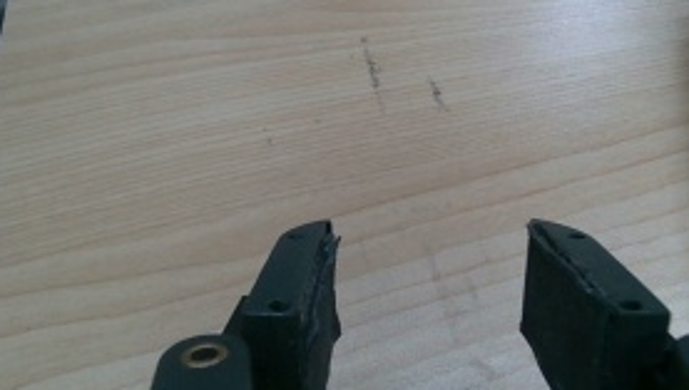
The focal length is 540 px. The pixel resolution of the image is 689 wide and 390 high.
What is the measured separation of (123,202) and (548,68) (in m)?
0.159

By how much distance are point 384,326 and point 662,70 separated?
14.2 cm

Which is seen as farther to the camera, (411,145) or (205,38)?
(205,38)

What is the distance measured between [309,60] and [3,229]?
0.403ft

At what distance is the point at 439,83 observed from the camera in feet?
0.664

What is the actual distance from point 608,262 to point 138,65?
0.201 metres

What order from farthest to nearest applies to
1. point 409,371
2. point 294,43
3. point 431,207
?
1. point 294,43
2. point 431,207
3. point 409,371

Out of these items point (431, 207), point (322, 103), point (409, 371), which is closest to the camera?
point (409, 371)

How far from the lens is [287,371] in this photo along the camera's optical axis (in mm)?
73

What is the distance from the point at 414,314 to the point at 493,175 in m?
0.056

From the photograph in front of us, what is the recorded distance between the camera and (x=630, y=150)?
0.175 metres

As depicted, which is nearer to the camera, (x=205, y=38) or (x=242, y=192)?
(x=242, y=192)

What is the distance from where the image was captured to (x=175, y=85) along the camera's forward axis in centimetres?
21.7

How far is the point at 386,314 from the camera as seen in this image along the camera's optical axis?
151mm

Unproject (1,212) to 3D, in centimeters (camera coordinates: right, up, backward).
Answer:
(-11.6, -0.6, -18.9)

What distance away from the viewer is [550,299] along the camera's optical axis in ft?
0.294

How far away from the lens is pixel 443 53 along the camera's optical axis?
212 mm

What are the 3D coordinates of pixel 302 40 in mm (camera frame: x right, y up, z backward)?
(-17, 62, -225)

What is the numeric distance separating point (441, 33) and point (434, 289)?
11.3 centimetres

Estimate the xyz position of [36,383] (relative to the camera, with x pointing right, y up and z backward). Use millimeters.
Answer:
(-86, -53, -151)

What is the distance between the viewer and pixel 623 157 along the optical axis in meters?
0.174

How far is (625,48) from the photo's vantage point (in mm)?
203

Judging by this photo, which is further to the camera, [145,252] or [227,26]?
[227,26]
